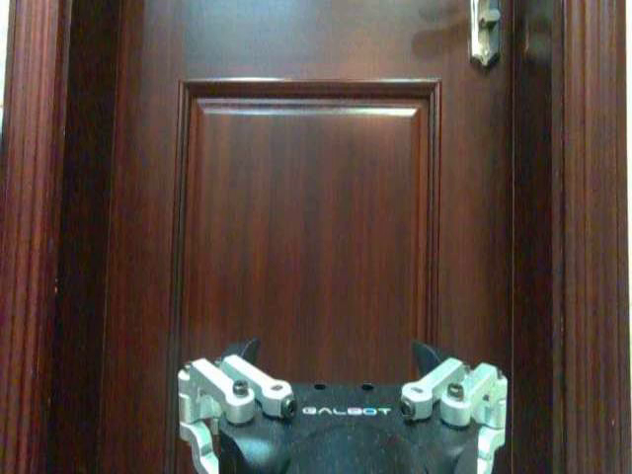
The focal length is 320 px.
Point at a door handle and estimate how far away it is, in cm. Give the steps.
Location: (490, 51)
Edges: (471, 33), (499, 33)
Size in pixels = 499 - 471 = 28 px
Actual size ≈ 4.4 cm
Depth = focal length × actual size / size in pixels = 320 × 4.4 / 28 = 50.3 cm
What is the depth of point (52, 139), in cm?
46.1
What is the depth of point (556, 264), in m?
0.421
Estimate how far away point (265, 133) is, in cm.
56.2
